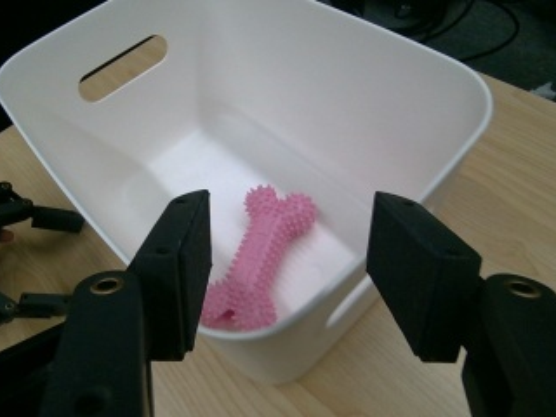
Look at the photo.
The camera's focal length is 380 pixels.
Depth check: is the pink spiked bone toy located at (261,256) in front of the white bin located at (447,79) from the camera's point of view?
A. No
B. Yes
A
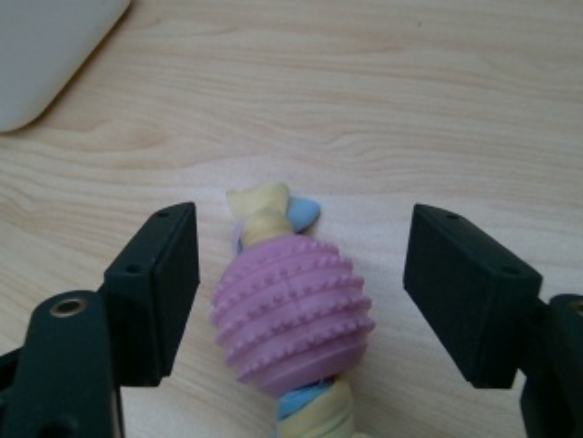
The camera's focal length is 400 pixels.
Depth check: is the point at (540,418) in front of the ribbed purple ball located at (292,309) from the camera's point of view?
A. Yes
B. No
A
